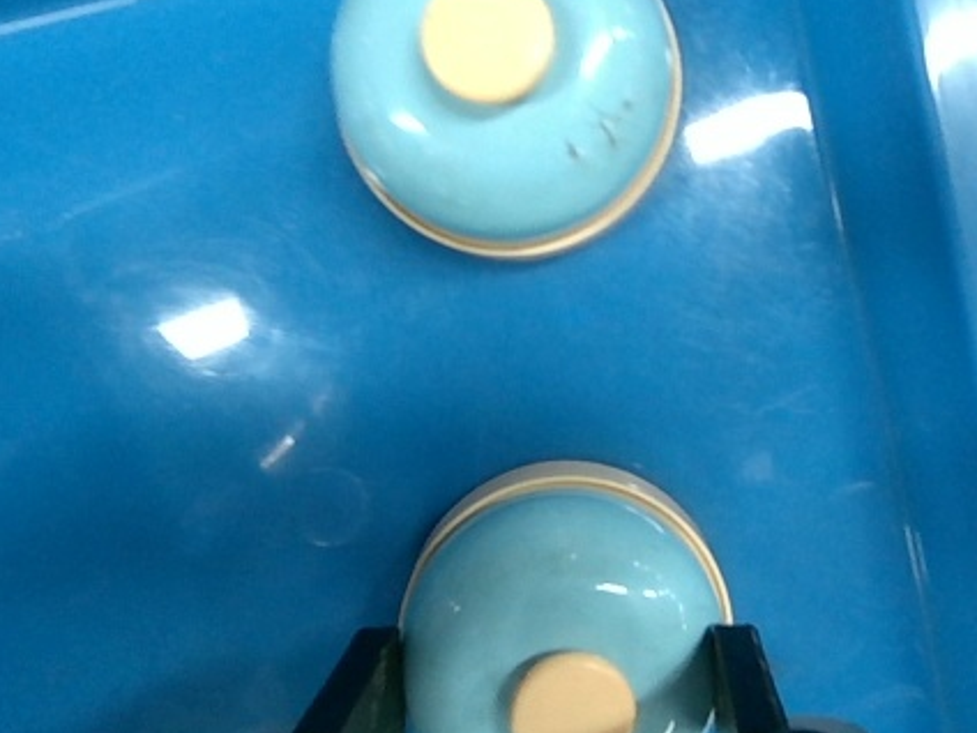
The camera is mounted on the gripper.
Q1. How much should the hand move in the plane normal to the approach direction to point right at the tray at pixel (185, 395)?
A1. 7.6 centimetres to the left / 4.7 centimetres up.

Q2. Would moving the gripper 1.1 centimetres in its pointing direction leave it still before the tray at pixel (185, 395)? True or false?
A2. True.

